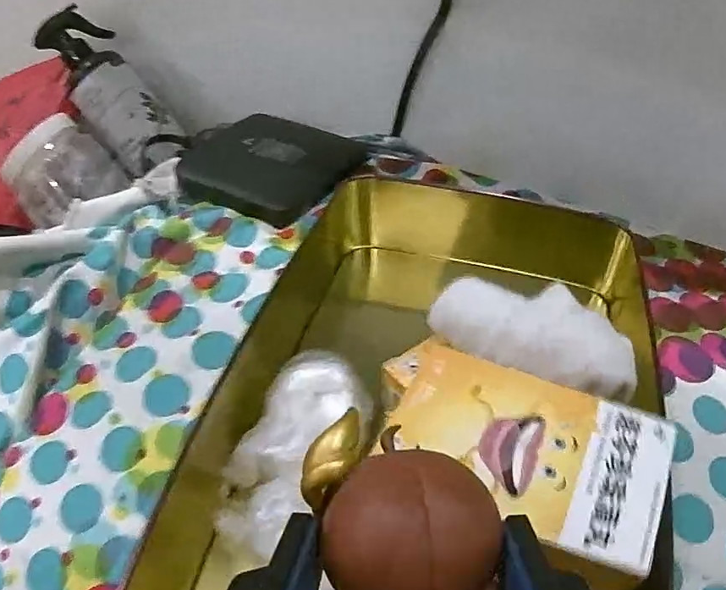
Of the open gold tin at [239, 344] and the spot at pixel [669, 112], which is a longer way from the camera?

spot at pixel [669, 112]

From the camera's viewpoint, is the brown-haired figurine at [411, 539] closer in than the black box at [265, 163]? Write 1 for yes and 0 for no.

1

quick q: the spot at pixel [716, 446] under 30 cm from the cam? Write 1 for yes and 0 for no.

1

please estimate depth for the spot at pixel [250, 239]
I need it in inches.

12.4

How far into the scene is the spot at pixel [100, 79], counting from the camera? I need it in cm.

35.9

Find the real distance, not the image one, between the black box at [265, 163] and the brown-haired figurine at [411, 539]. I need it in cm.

30.0

